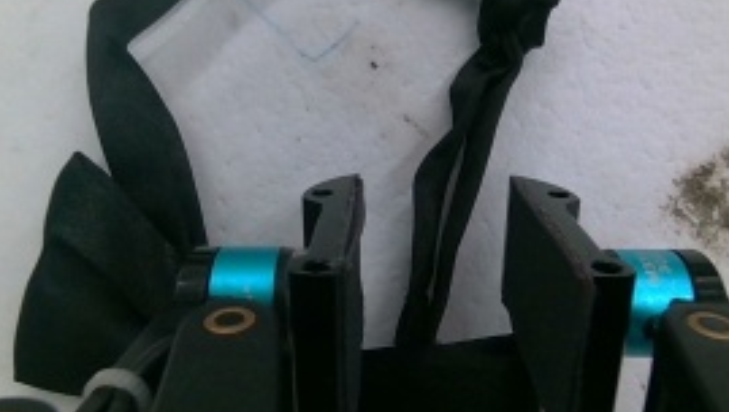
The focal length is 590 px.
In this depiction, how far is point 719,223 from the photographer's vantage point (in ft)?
0.382

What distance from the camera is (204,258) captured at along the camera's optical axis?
8.0 cm

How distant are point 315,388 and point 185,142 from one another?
7.2 centimetres

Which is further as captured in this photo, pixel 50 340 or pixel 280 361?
pixel 50 340

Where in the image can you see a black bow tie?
[93, 280]

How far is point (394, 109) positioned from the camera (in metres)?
0.123

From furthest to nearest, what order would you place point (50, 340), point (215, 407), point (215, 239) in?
point (215, 239) > point (50, 340) > point (215, 407)

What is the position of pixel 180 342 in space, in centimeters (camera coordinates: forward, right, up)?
(6.4, -2.0, -1.5)

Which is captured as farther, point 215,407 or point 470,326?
point 470,326

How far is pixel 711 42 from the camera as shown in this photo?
121 millimetres

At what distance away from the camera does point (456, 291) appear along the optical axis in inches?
4.65

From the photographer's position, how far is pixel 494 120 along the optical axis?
0.384ft

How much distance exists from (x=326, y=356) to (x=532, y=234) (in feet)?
0.114

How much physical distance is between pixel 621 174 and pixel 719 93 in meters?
0.027

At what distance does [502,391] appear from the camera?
0.088 metres

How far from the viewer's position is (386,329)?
0.118 metres

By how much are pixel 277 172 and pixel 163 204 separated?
2.5cm

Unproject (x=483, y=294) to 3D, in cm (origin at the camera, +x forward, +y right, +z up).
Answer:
(11.8, 2.4, -1.8)
